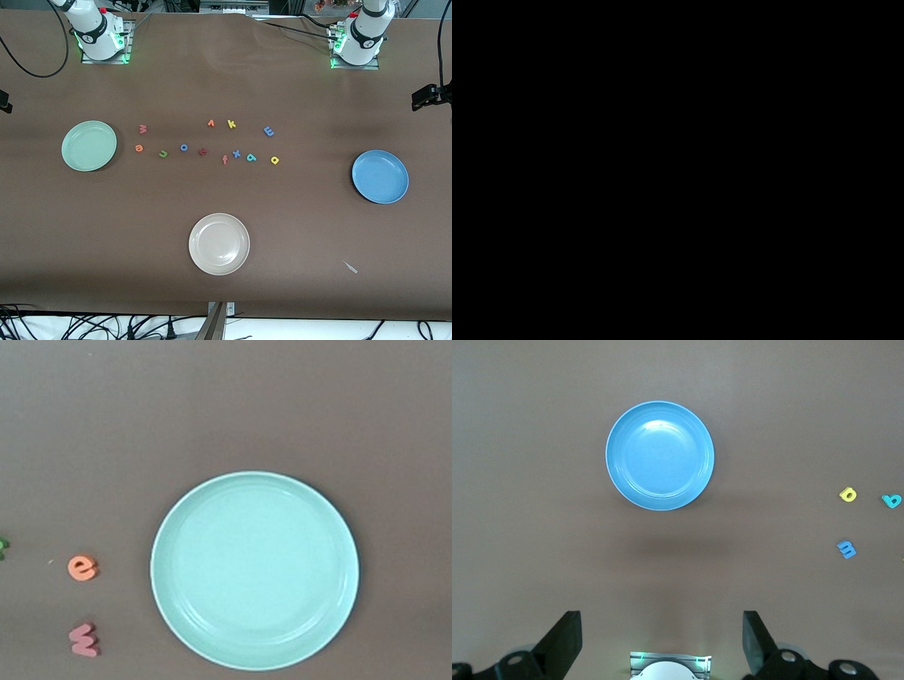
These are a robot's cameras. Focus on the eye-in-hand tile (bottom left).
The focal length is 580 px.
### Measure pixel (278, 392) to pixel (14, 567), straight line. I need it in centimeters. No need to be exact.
approx 32 centimeters

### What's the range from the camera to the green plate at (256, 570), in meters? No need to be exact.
I'd say 0.57 meters.

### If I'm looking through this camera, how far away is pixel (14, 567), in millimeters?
Roughly 613 millimeters from the viewpoint.

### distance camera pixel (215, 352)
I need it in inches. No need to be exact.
About 21 inches from the camera.

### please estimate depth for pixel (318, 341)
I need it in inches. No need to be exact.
The depth is 21 inches.

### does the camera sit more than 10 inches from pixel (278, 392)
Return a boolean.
True

